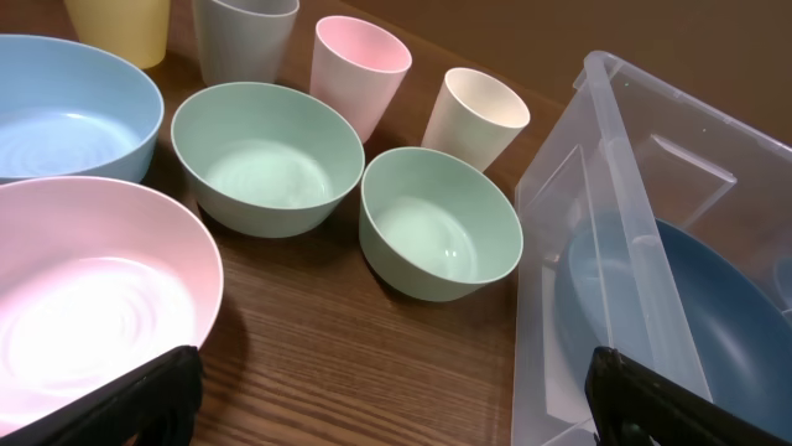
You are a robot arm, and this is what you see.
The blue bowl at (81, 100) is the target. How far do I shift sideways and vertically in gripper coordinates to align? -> left: 21.4 cm, up: 2.9 cm
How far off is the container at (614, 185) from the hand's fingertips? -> 15.8 cm
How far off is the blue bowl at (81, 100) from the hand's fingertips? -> 29.8 cm
